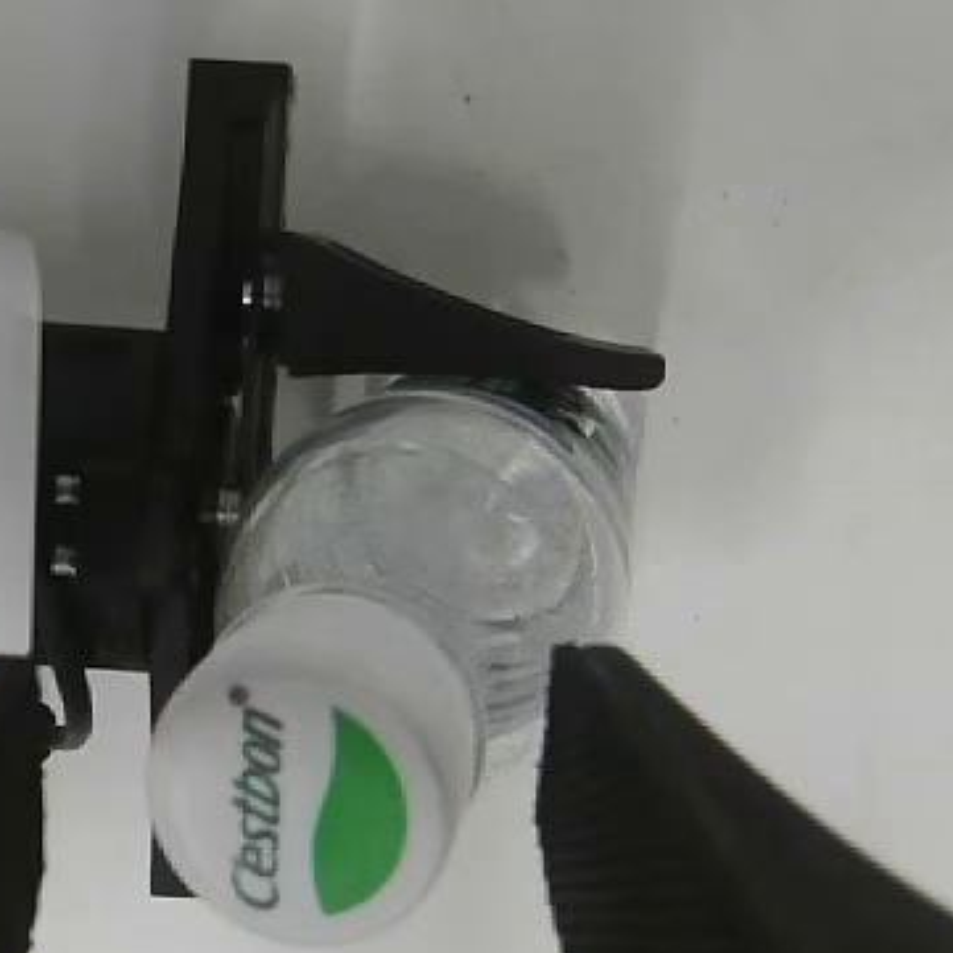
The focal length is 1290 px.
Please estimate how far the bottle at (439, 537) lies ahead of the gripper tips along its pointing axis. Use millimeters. Roughly 50mm.
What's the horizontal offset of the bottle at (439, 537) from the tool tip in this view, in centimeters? 2.0cm right.
